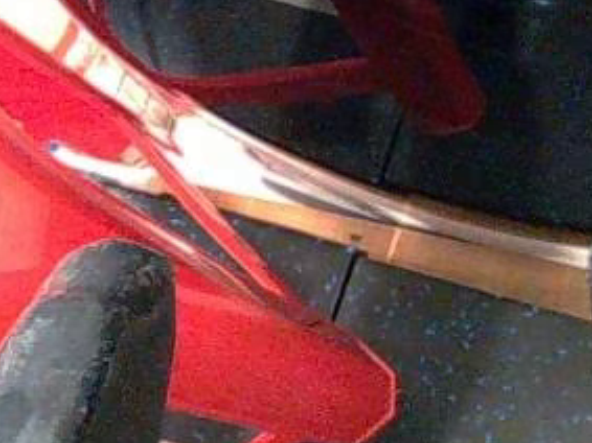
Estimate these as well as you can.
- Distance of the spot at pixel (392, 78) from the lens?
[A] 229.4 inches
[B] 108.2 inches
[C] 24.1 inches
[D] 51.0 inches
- C
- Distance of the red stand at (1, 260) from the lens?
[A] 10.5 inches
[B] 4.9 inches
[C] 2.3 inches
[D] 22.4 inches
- A
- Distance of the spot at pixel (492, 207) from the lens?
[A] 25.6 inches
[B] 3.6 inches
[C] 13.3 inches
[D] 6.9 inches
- A
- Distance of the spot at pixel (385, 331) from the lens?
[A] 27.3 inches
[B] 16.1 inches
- A
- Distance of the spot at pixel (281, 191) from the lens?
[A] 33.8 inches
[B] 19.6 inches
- A
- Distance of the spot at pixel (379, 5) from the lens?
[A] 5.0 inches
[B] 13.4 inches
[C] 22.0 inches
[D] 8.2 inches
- C
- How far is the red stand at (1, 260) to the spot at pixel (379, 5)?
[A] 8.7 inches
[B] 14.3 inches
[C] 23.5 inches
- B
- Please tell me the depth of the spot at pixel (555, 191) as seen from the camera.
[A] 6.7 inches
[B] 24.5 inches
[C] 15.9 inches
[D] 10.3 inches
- B
